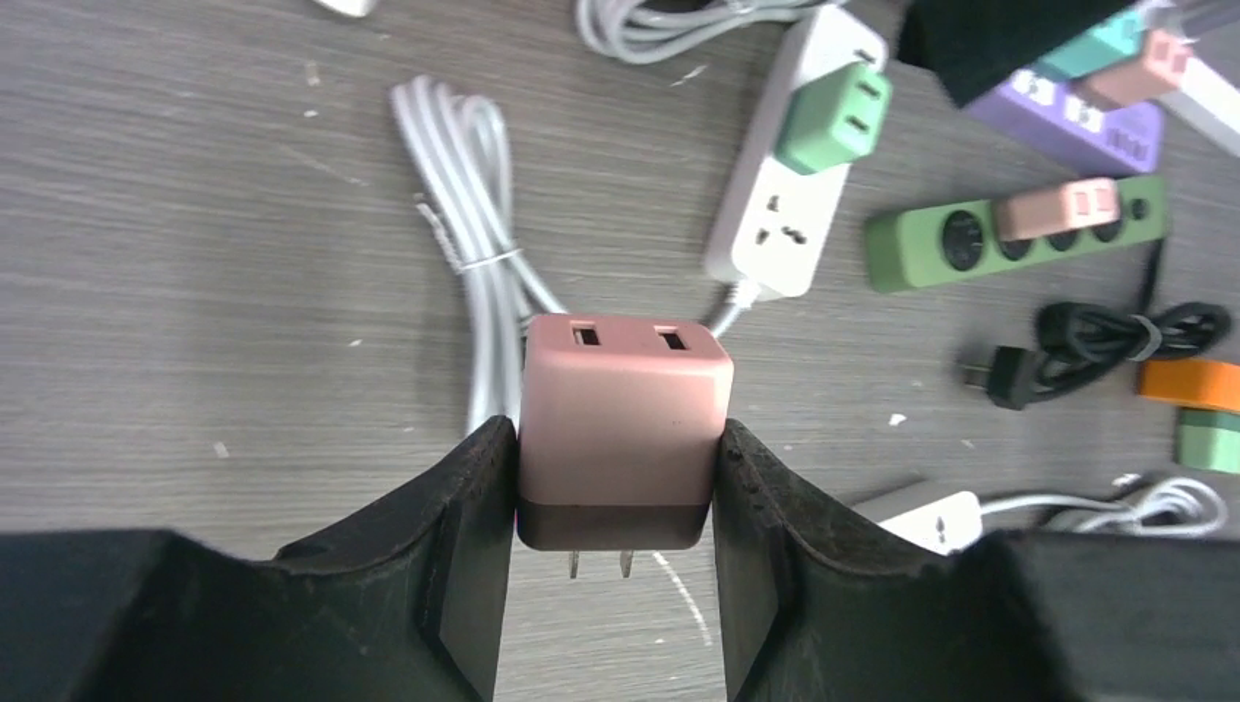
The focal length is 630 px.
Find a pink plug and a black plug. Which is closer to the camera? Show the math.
Pink plug: at (626, 391), depth ≈ 11.7 cm
Black plug: at (1005, 379), depth ≈ 37.9 cm
Compare the depths: 11.7 < 37.9
Closer to the camera: pink plug
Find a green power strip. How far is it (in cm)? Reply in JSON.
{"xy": [932, 247], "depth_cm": 36.5}
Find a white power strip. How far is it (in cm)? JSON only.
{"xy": [777, 211], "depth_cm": 32.5}
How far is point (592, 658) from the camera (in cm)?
32.4
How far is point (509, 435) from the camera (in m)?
0.13
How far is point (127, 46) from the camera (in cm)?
24.9
